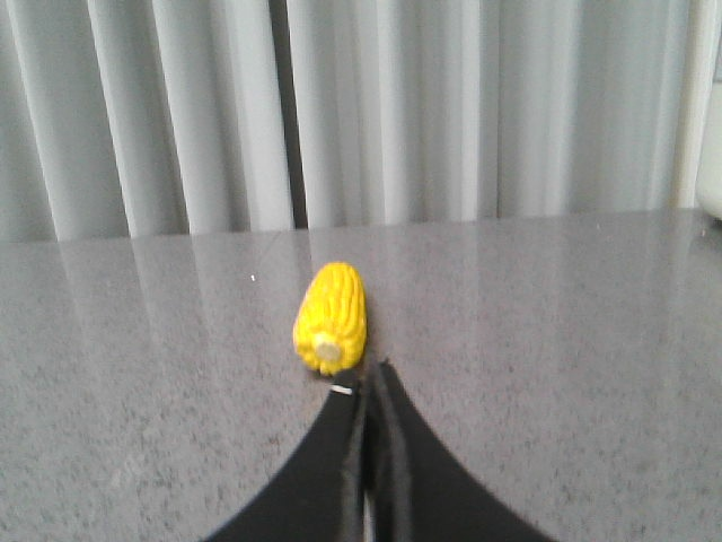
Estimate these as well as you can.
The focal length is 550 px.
The corn sits thirty-seven centimetres from the camera.
With respect to the gripper tips, the lateral displacement of the corn is two centimetres to the left.
